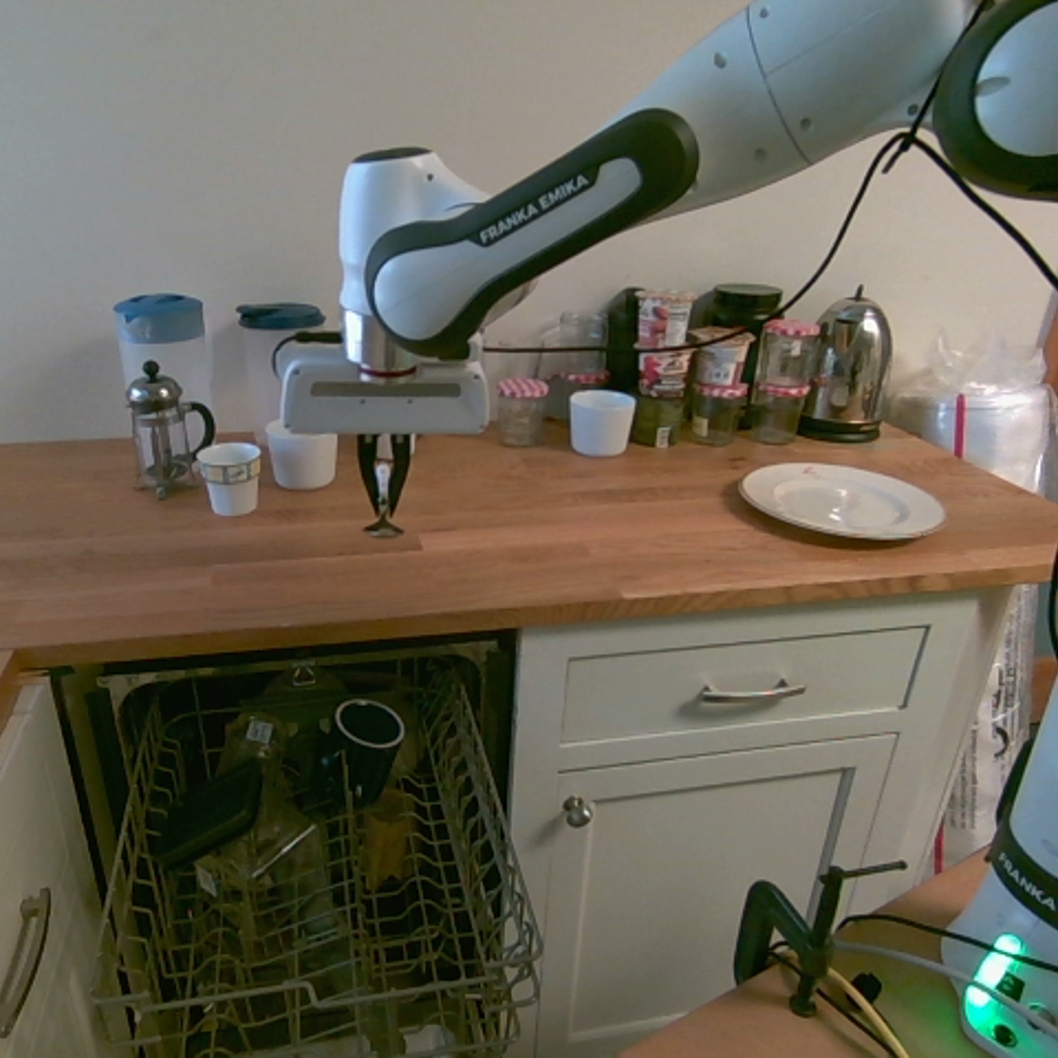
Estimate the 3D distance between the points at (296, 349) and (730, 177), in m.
0.413
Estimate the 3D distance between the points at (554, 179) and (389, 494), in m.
0.401
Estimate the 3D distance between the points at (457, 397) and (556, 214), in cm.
27.6
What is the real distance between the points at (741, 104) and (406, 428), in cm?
41.8
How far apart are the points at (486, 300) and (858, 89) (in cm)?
26.2
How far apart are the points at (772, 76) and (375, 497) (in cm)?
52.0
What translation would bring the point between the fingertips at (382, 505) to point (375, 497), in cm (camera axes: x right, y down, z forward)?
-0.6, -0.9, -1.9
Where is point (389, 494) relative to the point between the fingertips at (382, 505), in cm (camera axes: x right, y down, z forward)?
0.8, -1.1, -1.9
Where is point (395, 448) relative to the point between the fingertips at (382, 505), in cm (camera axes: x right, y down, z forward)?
1.5, -5.7, -4.8
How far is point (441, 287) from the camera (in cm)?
64.3
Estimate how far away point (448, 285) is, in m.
0.641
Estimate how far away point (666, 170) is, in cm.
56.4
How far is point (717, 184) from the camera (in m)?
0.582
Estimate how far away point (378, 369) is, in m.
0.820
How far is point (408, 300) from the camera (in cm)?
65.3
